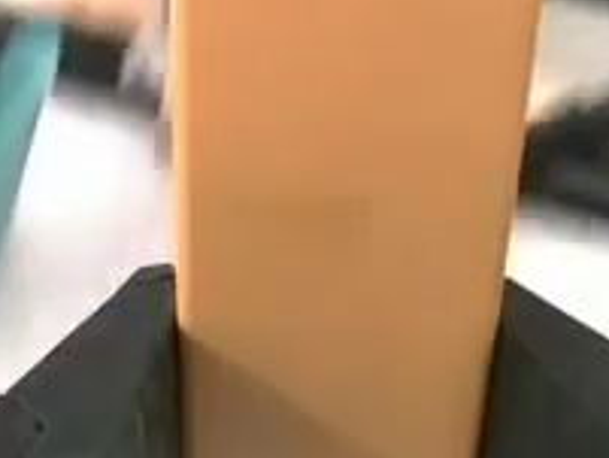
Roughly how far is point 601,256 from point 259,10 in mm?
459

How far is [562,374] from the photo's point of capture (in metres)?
0.08

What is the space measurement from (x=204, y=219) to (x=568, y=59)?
66.5cm

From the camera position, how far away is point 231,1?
7.5cm

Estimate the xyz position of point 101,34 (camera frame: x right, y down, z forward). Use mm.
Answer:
(-121, -115, 567)

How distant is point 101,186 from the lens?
0.46 metres

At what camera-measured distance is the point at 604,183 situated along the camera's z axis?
53.8cm

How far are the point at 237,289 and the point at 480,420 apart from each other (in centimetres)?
2.8

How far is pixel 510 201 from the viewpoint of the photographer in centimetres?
8.6

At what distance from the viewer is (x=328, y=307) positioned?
8.9 centimetres

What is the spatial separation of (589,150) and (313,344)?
483mm

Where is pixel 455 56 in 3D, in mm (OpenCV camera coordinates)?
(12, -14, 79)

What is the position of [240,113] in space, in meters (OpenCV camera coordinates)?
(-0.005, -0.010, 0.080)

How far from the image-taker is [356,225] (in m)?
0.09

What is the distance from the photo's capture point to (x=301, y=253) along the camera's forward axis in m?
0.09

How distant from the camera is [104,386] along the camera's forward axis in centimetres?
7.6

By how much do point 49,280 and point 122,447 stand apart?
340mm
